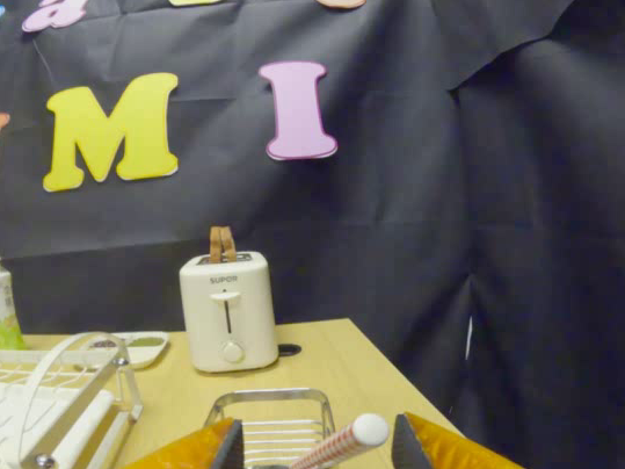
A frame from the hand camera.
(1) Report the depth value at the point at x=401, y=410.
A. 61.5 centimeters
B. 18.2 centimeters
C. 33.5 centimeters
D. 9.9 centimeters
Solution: C
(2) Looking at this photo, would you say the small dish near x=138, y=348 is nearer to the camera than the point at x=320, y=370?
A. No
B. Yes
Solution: A
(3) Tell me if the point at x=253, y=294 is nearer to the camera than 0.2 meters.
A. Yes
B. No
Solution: B
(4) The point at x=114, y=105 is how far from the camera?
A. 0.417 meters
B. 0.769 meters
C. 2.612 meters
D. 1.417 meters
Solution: B
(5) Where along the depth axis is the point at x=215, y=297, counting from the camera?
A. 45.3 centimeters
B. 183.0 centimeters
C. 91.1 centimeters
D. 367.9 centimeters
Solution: A
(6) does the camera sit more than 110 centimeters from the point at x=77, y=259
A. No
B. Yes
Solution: A
